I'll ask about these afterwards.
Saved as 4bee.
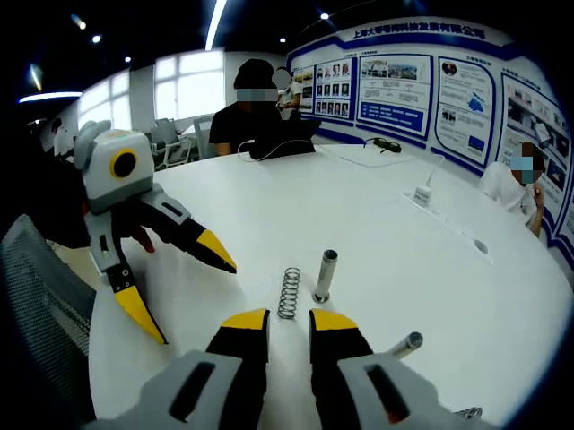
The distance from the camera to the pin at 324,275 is 14.4 cm.
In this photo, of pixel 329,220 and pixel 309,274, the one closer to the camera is pixel 309,274.
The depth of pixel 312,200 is 32.9 cm.
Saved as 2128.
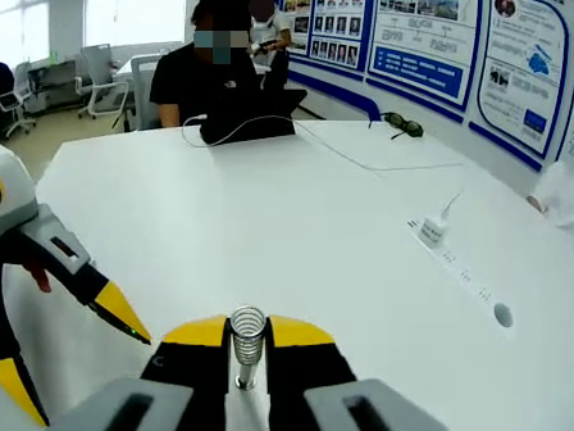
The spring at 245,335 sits 11.4 cm from the camera.
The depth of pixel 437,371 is 20.5 cm.
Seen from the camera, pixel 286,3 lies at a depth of 331.8 cm.
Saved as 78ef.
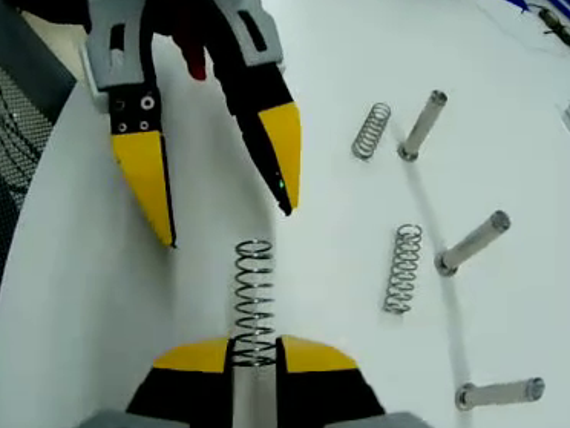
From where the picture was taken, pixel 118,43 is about 11.3 cm away.
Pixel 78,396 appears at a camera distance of 12.0 cm.
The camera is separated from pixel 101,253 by 16.0 cm.
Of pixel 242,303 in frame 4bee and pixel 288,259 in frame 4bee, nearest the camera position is pixel 242,303 in frame 4bee.
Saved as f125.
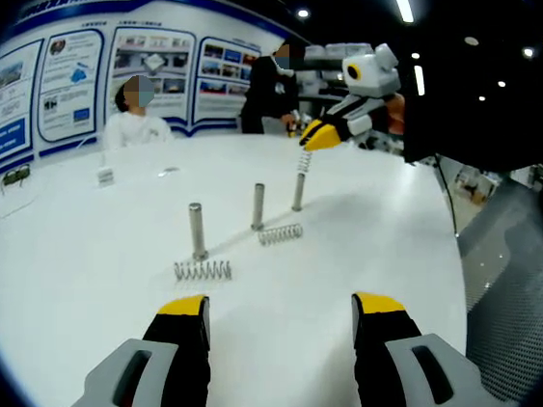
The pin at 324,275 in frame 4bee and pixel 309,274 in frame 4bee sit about 5.1 cm from each other.
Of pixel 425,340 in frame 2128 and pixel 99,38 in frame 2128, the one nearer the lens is pixel 425,340 in frame 2128.
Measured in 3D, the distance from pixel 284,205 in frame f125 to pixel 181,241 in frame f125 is 17.1 cm.
